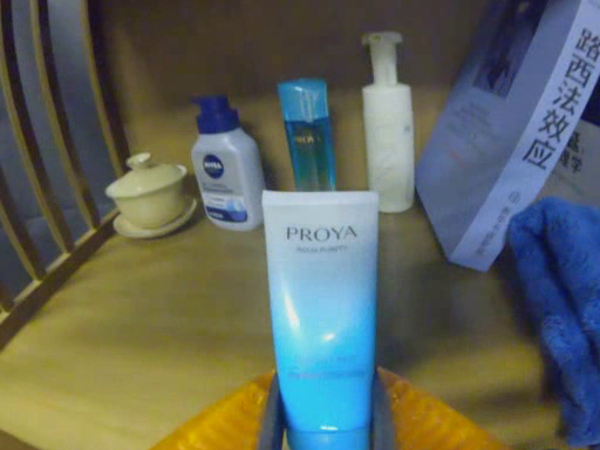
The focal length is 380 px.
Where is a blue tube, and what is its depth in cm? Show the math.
Location: (321, 222)
Endpoints: (273, 333), (374, 333)
Size in pixels = 374 - 273 = 101 px
Real size: about 3.2 cm
Distance = focal length * real size / size in pixels = 380 * 3.2 / 101 = 12.0 cm
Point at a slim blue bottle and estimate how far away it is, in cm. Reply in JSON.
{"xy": [300, 93], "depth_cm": 29.5}
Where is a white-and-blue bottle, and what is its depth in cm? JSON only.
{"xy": [227, 159], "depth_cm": 31.9}
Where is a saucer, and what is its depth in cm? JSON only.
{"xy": [128, 230], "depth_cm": 34.7}
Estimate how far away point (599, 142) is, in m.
0.23
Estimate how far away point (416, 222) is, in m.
0.34
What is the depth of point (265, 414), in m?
0.11
